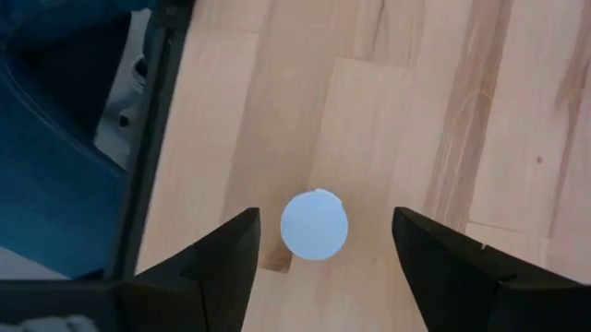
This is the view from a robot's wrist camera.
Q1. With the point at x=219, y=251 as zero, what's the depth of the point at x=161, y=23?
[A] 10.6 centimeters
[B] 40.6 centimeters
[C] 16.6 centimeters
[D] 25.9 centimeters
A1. A

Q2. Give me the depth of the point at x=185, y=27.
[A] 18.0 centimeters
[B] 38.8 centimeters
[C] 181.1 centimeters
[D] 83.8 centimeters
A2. A

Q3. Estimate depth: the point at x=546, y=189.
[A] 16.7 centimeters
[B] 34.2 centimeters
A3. A

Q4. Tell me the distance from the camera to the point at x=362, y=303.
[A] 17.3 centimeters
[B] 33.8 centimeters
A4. A

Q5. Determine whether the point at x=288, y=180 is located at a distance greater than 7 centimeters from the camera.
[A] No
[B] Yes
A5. B

